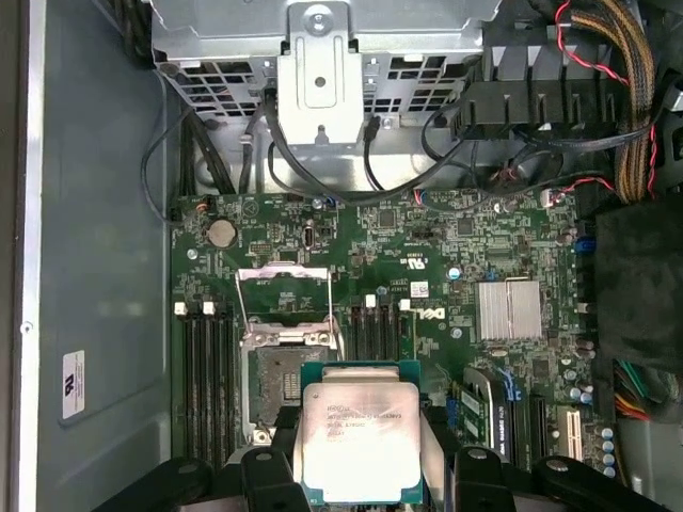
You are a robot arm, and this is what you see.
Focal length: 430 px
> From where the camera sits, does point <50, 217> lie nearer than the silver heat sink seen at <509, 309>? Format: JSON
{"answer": true}
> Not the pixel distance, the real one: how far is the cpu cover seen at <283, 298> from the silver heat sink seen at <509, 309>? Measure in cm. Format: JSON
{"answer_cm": 16.4}
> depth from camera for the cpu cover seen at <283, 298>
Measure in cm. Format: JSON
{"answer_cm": 31.4}
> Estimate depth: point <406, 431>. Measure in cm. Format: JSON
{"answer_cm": 15.2}
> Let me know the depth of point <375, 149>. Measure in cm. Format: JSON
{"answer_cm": 33.4}
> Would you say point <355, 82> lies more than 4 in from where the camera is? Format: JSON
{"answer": true}
